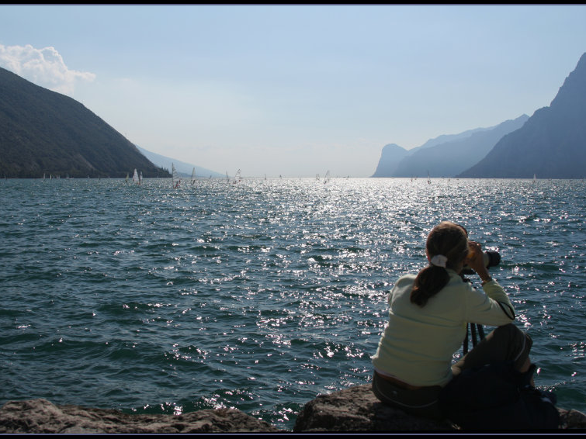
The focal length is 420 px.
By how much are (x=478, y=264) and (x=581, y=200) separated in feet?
242

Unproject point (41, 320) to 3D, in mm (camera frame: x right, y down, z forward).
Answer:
(-6403, 2580, 10658)

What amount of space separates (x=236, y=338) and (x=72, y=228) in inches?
940

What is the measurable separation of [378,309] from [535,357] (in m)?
4.08

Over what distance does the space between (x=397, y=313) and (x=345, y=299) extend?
922 cm

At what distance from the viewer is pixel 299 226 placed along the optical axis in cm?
3326

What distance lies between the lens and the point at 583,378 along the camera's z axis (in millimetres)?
8072

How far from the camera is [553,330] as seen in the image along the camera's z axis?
10.5 metres

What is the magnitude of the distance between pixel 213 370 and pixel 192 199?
205 feet

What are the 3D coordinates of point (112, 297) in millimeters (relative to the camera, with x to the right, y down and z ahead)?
(-5465, 2368, 12735)

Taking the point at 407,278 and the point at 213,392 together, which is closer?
the point at 407,278

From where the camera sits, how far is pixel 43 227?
94.9 feet

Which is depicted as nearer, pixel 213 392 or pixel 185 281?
pixel 213 392

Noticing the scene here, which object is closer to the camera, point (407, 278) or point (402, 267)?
point (407, 278)

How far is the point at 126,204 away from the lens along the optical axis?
5389 centimetres

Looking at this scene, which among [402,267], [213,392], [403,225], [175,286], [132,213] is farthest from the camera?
[132,213]

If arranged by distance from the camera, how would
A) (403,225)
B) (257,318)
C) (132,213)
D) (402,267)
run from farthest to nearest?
(132,213) → (403,225) → (402,267) → (257,318)

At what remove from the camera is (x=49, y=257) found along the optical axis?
61.3ft

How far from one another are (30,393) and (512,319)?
7.63m

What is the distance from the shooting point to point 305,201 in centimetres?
6898

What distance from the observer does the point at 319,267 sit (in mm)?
17566

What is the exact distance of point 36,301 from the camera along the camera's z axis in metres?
12.3

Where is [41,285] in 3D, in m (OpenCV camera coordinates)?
(-8.40, 2.22, 13.98)
